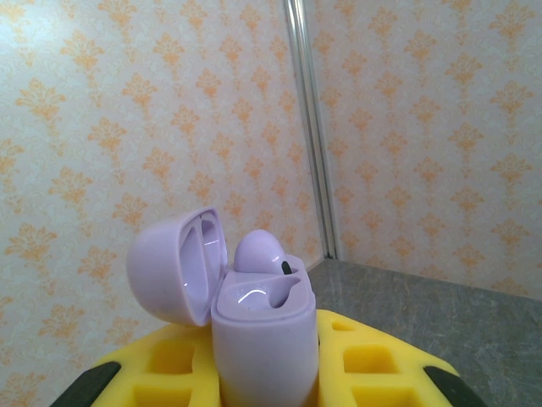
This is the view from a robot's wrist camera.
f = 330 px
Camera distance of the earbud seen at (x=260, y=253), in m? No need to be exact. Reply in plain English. Measured from the camera, the earbud seen at (x=260, y=253) is 0.08 metres away.
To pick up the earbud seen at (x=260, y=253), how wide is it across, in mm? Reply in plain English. To fit around the earbud seen at (x=260, y=253), the fingers should spread 12 millimetres.
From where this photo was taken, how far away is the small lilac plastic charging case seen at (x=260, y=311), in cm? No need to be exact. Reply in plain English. Measured from the camera, the small lilac plastic charging case seen at (x=260, y=311) is 6 centimetres away.
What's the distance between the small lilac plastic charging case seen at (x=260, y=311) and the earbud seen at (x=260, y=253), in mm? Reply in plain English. Going straight from the small lilac plastic charging case seen at (x=260, y=311) to the earbud seen at (x=260, y=253) covers 23 millimetres.
